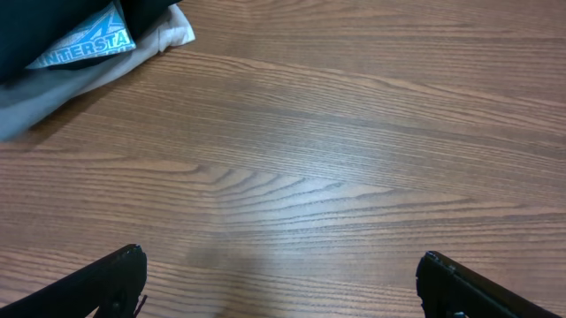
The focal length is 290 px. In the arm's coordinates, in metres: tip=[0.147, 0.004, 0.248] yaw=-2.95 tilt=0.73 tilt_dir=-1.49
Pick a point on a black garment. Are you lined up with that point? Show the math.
Black garment: pixel (36, 20)
Spot straight below the gripper: (261, 244)
Offset right in the picture ≈ -0.204 m
Offset up in the picture ≈ 0.187 m
Picture right, in the arm's axes = (cos(yaw), sin(yaw)) = (cos(-2.95), sin(-2.95)) = (-0.982, -0.190)
Picture up, in the arm's axes = (-sin(yaw), cos(yaw)) = (0.190, -0.982)
Move = offset right × picture right + offset up × picture up = -0.204 × (-0.982, -0.190) + 0.187 × (0.190, -0.982) = (0.236, -0.145) m
Target = tip + move = (0.147, 0.004) + (0.236, -0.145) = (0.383, -0.141) m
Distance to move = √(0.236² + (-0.145)²) = 0.277 m
Lined up (within 0.02 m)? 0.277 ≥ 0.02, so no
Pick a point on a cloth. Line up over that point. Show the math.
Cloth: pixel (34, 94)
Spot straight below the gripper: (261, 244)
Offset right in the picture ≈ -0.248 m
Offset up in the picture ≈ 0.153 m
Picture right, in the arm's axes = (cos(yaw), sin(yaw)) = (cos(-2.95), sin(-2.95)) = (-0.982, -0.190)
Picture up, in the arm's axes = (-sin(yaw), cos(yaw)) = (0.190, -0.982)
Move = offset right × picture right + offset up × picture up = -0.248 × (-0.982, -0.190) + 0.153 × (0.190, -0.982) = (0.273, -0.103) m
Target = tip + move = (0.147, 0.004) + (0.273, -0.103) = (0.420, -0.099) m
Distance to move = √(0.273² + (-0.103)²) = 0.292 m
Lined up before the move (within 0.02 m)? 0.292 ≥ 0.02, so no
